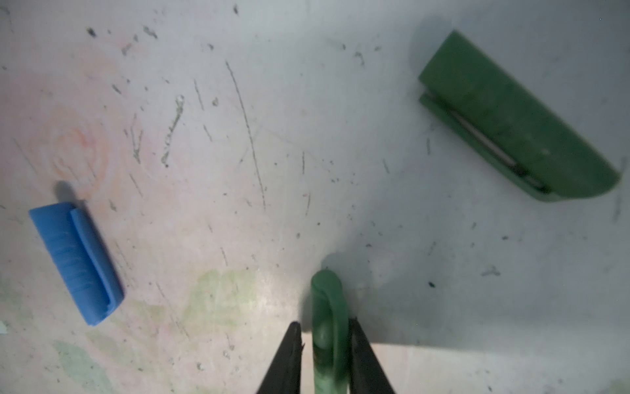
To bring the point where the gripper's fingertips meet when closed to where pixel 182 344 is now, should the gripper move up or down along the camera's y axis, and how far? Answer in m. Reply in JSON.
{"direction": "down", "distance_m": 0.018}

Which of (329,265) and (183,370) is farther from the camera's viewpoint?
(183,370)

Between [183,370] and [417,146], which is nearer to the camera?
[417,146]

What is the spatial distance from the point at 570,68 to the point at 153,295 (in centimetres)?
18.2

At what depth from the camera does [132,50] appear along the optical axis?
84 mm

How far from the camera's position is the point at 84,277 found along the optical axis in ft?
0.346

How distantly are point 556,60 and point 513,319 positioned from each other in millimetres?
80

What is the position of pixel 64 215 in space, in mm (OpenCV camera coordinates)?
(-118, 4, 102)

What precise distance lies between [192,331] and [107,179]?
79 millimetres

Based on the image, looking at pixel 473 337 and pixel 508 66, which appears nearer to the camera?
pixel 508 66

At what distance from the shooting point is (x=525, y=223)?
7.4 centimetres

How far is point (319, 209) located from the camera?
86 mm

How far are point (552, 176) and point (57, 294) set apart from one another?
9.08 inches

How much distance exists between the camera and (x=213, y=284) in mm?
104

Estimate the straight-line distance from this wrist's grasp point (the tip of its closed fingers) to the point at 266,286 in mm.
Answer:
29

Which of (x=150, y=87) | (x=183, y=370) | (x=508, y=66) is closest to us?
(x=508, y=66)

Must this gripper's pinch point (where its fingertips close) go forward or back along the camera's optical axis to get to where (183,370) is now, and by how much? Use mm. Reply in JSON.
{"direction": "forward", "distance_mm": 28}

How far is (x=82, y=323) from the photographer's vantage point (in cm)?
12.8

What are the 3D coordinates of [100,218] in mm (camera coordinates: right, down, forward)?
(-107, 5, 107)

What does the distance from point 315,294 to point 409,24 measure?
9.1cm

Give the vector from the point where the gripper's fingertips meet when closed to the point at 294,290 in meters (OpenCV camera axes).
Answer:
(-0.010, -0.017, 0.002)

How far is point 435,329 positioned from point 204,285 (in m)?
0.103

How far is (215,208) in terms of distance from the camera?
9.4cm

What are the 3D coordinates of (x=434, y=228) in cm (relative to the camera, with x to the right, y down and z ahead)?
(4.1, 0.7, 8.0)

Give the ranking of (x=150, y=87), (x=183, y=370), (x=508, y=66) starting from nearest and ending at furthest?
(x=508, y=66), (x=150, y=87), (x=183, y=370)

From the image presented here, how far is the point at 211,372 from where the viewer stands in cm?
11.8

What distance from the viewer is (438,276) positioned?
0.083 meters
